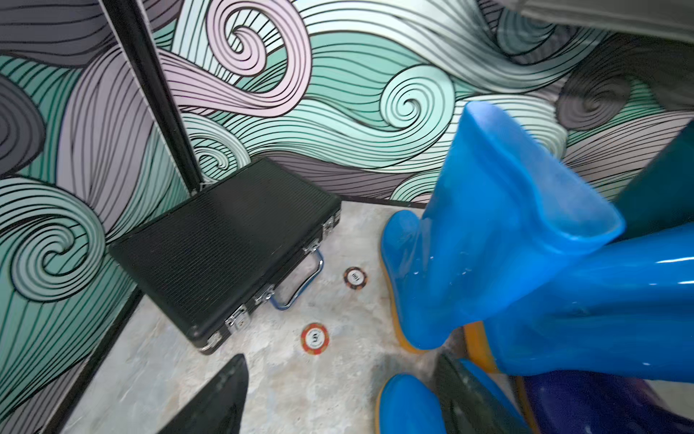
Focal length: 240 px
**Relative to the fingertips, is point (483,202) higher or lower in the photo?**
higher

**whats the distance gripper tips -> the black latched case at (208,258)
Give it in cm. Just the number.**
30.6

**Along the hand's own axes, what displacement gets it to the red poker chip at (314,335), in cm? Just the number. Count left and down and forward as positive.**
[+4.0, +20.3, +17.8]

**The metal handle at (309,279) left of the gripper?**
yes

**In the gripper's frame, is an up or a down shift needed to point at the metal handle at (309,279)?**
down

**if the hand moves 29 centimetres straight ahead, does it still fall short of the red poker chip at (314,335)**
no

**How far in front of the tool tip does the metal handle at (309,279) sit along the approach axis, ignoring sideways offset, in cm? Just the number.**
25.0

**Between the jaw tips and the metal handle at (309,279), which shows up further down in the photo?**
the jaw tips

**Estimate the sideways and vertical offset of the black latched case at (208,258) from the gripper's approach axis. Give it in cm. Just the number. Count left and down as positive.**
[+18.6, +10.7]

